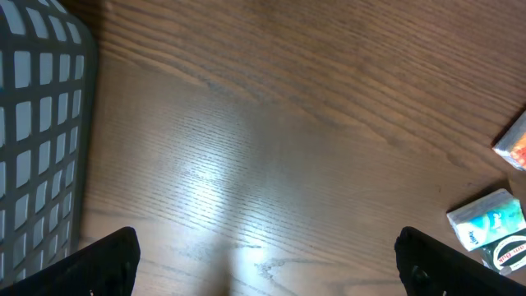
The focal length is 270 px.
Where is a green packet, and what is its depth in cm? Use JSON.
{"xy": [488, 219], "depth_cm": 32.5}
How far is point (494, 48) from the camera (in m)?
0.295
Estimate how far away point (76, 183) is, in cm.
29.3
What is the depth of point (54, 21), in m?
0.196
